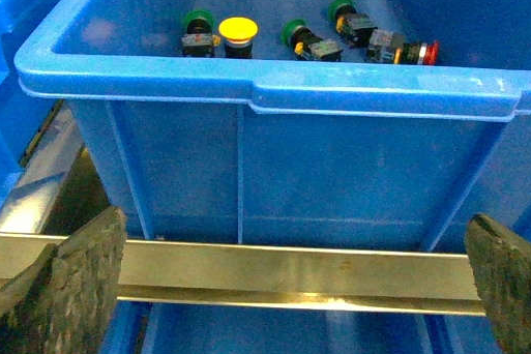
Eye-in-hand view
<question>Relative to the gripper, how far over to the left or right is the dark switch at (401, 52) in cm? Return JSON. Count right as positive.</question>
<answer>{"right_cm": 16.2}</answer>
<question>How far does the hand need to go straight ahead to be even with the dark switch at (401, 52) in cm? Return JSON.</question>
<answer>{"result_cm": 37.5}</answer>
